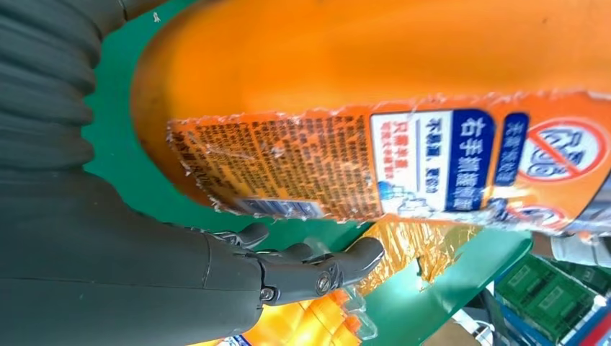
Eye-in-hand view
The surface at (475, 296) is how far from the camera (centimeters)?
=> 67.1 cm
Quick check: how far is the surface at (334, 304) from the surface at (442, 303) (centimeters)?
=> 37.3 cm
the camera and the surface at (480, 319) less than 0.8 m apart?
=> yes
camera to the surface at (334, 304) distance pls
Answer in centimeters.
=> 33.5 cm
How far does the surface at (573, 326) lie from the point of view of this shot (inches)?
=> 69.4 in
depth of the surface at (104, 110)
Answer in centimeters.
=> 19.7 cm
